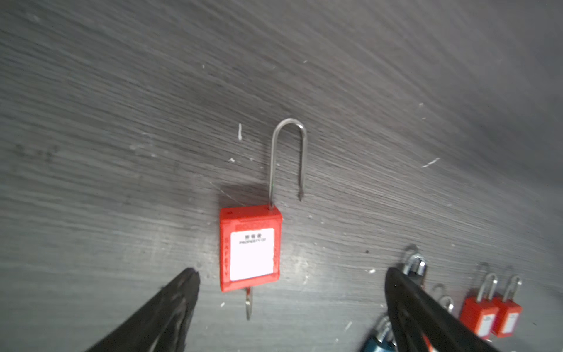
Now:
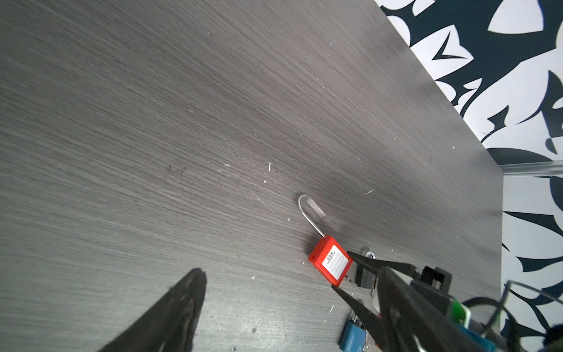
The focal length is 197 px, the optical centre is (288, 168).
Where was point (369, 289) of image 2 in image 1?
hidden
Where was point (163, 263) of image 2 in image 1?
[57, 304]
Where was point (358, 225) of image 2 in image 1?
[403, 216]
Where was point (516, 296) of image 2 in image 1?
out of view
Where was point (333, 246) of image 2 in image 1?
moved
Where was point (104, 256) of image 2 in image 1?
out of view
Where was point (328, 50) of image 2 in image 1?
out of view
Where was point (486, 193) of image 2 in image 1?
out of view
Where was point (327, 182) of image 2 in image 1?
[354, 151]
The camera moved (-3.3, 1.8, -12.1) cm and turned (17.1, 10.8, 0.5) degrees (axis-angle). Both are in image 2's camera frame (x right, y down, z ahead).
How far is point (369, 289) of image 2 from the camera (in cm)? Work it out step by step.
Match in image 1: hidden, so can't triangulate
Depth by eye ≈ 31.5 cm
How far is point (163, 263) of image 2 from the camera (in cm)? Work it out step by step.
Match in image 1: (57, 304)
Lens distortion: small, but non-square pixels can throw off triangulation
Depth by eye ≈ 18.1 cm
